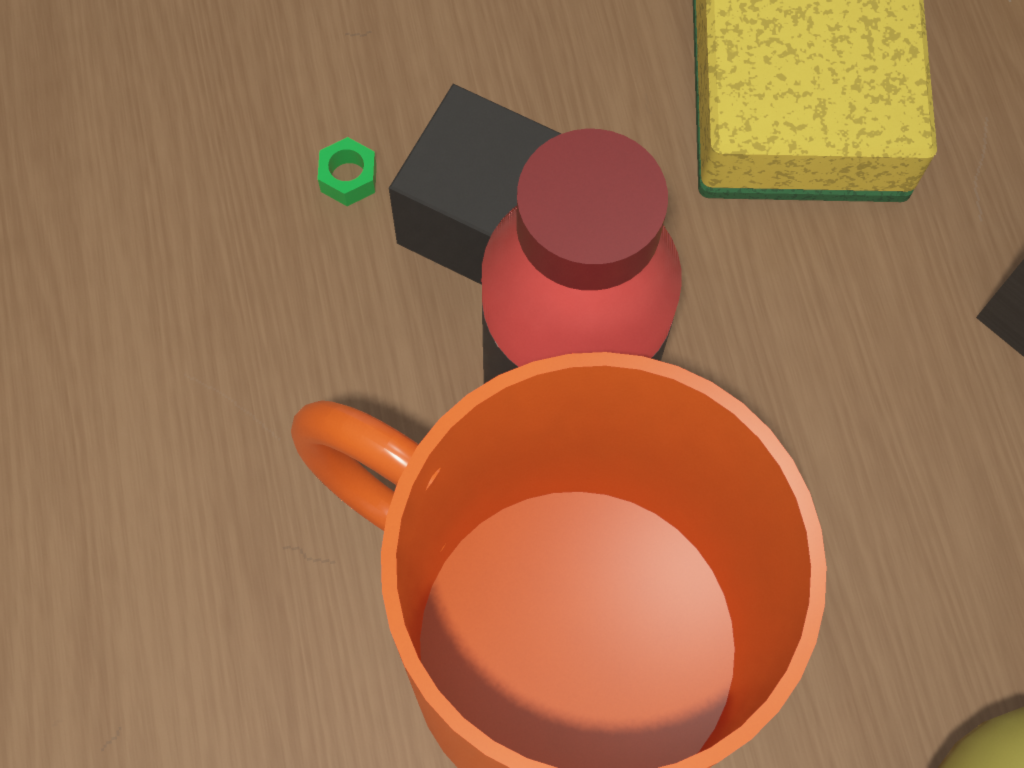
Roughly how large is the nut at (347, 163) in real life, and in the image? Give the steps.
Real size: about 2.0 cm
Edge pixels: (347, 137), (347, 205)
Size in pixels = 205 - 137 = 68 px
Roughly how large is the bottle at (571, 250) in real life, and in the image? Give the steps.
Real size: about 4.8 cm
Edge pixels: (557, 136), (585, 352)
Size in pixels = sqrt((585 - 557)^2 + (352 - 136)^2) = 218 px
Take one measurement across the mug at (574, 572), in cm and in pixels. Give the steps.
Real size: about 8.8 cm
Edge pixels: (386, 608), (819, 526)
Size in pixels = sqrt((819 - 386)^2 + (608 - 526)^2) = 441 px
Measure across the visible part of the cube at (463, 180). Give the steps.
Real size: about 4.9 cm
Edge pixels: (424, 256), (502, 107)
Size in pixels = sqrt((502 - 424)^2 + (256 - 107)^2) = 168 px
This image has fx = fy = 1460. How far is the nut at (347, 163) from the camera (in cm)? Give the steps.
Depth = focal length * real size / size in pixels = 1460 * 2.0 / 68 = 42.9 cm
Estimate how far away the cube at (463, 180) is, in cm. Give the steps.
Depth = focal length * real size / size in pixels = 1460 * 4.9 / 168 = 42.6 cm
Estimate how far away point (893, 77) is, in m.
0.41
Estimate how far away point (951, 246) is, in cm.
42.5
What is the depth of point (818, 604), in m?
0.29
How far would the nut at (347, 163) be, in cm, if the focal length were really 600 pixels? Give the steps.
Depth = focal length * real size / size in pixels = 600 * 2.0 / 68 = 17.6 cm
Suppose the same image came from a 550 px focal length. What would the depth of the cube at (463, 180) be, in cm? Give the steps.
Depth = focal length * real size / size in pixels = 550 * 4.9 / 168 = 16.0 cm
